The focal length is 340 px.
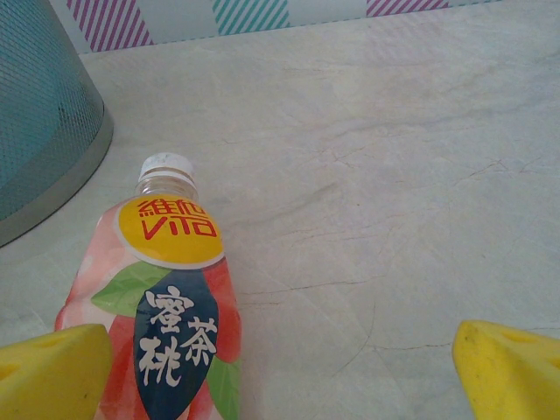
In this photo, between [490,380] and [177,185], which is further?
[177,185]

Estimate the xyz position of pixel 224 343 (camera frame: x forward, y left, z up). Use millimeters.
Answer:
(122, 18, -47)

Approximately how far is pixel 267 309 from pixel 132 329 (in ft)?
0.252

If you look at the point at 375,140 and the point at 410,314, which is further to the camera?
the point at 375,140

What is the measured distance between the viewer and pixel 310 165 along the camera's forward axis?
0.233 m

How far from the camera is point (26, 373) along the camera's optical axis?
6.6cm

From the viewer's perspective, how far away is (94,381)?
0.283ft

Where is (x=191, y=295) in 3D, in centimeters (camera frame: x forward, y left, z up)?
(11.9, 2.9, -2.9)

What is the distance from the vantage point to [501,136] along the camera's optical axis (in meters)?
0.224

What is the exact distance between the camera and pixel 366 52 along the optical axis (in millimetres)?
318

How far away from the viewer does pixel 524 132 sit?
22.3 cm

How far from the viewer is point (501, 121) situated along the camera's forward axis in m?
0.233

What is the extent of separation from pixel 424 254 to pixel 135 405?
14.6 centimetres

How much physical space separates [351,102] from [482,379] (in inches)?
8.98

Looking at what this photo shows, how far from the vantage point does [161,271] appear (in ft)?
0.395

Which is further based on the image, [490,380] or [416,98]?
[416,98]

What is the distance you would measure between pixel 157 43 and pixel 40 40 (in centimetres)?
23.1

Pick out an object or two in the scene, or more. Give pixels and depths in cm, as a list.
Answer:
- pink peach-tea bottle (166, 297): 11.5 cm
